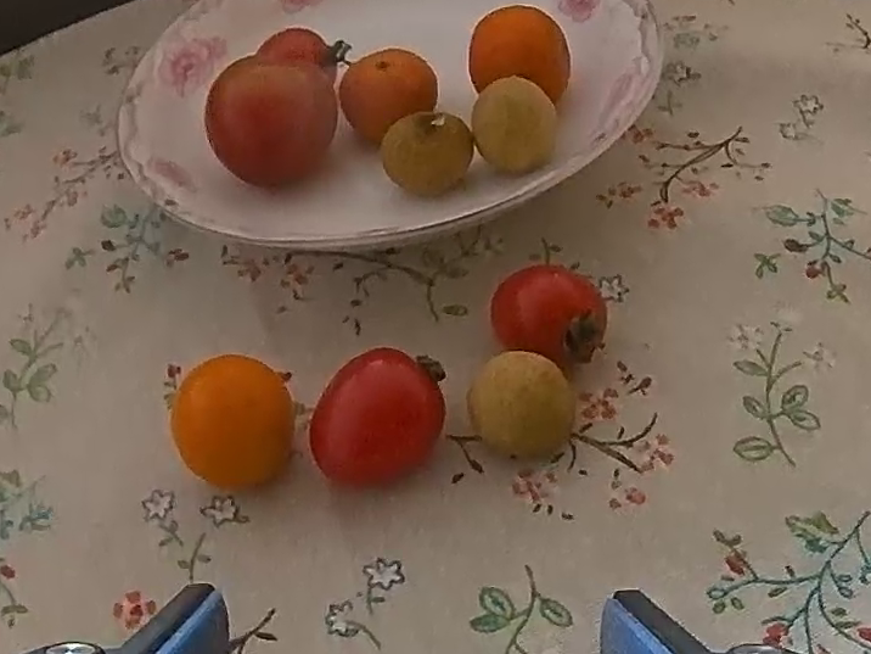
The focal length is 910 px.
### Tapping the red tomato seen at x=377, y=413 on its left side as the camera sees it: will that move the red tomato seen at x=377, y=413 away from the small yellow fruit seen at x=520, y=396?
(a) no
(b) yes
(a) no

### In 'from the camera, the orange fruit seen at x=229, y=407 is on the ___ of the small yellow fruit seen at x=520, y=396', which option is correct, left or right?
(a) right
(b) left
(b) left

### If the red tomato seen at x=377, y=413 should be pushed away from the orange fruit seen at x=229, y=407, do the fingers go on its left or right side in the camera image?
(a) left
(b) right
(a) left

